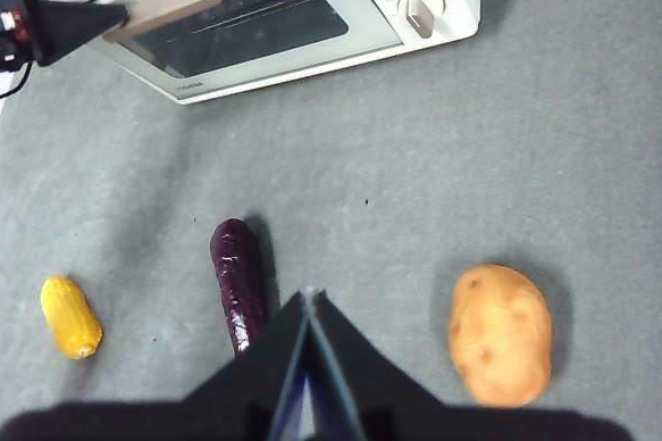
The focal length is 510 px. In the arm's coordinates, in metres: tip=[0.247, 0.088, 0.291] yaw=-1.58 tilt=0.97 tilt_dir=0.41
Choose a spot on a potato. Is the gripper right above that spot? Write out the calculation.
Potato: at (500, 333)
Where the gripper would land: (521, 411)
Offset right in the picture ~ 0.006 m, ignoring height (the point only appears left of the landing spot because of the viewpoint)
Offset up in the picture ~ 0.040 m
Picture right, in the arm's axes = (cos(yaw), sin(yaw)) = (cos(-1.58), sin(-1.58)) = (-0.009, -1.000)
Picture up, in the arm's axes = (-sin(yaw), cos(yaw)) = (1.000, -0.009)
Move = offset right * picture right + offset up * picture up = 0.006 * (-0.009, -1.000) + 0.040 * (1.000, -0.009) = (0.040, -0.006) m
New position = tip + move = (0.247, 0.088) + (0.040, -0.006) = (0.287, 0.082) m
Length of the move = sqrt(0.040**2 + (-0.006)**2) = 0.040 m
Lined up (within 0.02 m)? 0.040 >= 0.02, so no
